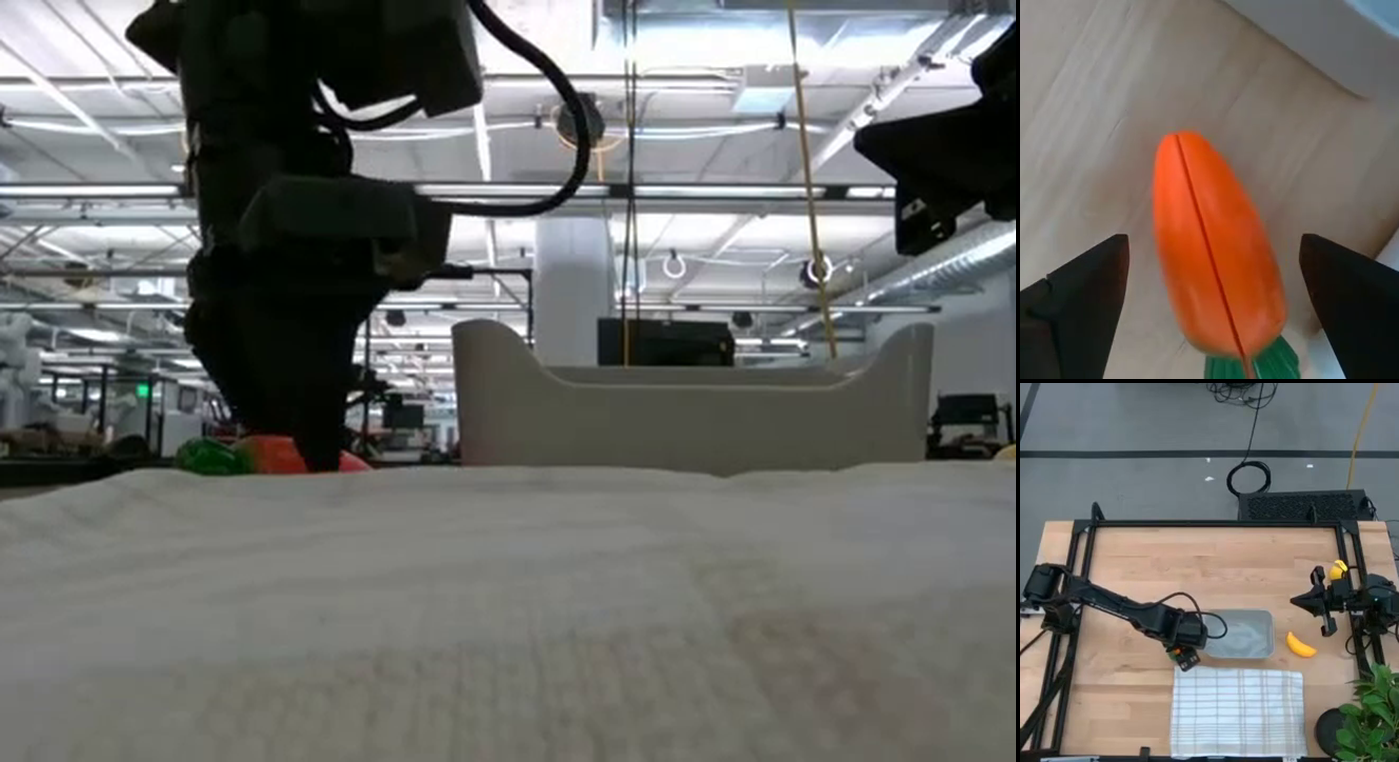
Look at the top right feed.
Quick check: width of the orange carrot at 1205,200?
About 35 mm
How long do you think the orange carrot at 1205,200 is?
About 72 mm
How far is the orange carrot at 1205,200 from where the picture was taken?
About 102 mm
